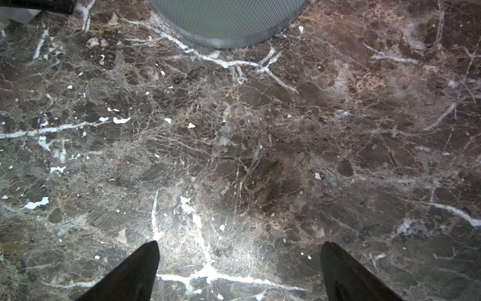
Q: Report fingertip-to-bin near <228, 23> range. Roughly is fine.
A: 20 cm
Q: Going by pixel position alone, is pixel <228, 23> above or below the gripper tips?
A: above
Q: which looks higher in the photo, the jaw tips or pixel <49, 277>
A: the jaw tips
